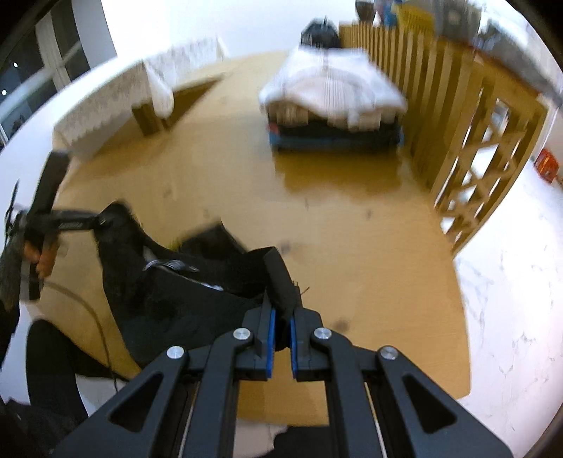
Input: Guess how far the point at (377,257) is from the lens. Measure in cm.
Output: 29 cm.
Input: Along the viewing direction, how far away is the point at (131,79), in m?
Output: 0.43 m.
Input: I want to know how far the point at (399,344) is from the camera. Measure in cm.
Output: 21 cm.
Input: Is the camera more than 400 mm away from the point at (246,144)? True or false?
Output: True.
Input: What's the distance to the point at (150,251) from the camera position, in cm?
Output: 23 cm.
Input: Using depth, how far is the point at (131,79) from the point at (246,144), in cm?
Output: 49 cm.
